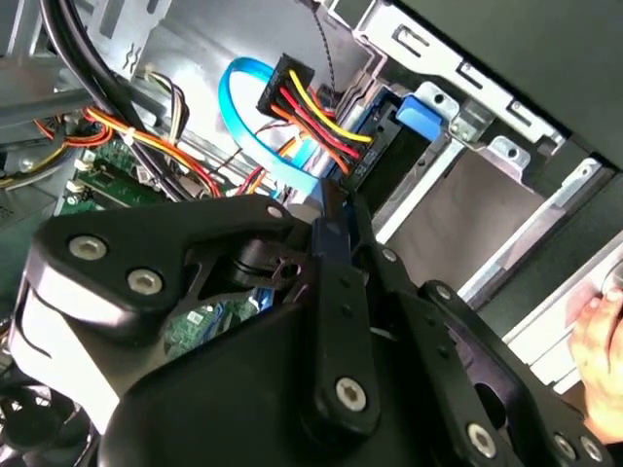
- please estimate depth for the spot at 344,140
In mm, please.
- 152 mm.
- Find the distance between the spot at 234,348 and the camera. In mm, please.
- 72 mm.
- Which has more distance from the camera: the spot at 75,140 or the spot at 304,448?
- The spot at 75,140.
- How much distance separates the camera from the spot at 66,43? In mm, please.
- 171 mm.
